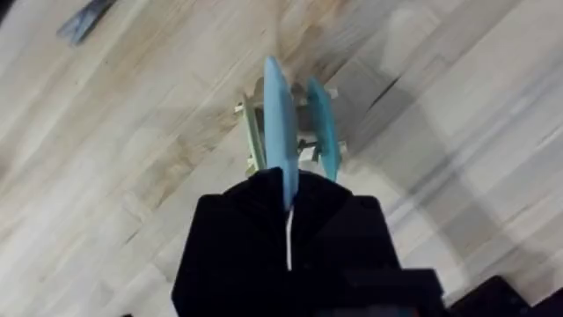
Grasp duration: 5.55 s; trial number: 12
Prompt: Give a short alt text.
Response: Black gripper at upright blue and teal items

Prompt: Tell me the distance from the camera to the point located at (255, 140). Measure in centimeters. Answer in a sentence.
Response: The point located at (255, 140) sits about 30.0 centimetres away.

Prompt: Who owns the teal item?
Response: Can't tell from the photo

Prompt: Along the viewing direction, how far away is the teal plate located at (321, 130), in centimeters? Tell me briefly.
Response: Somewhere near 31.0 centimetres.

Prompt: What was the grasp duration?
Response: 5.55 s

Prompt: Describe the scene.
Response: A black gripper reaches over a light wood-grain surface towards a thin light blue item seen edge-on. A teal item stands beside it in what looks like a small rack, and a grey object lies near the top left corner.

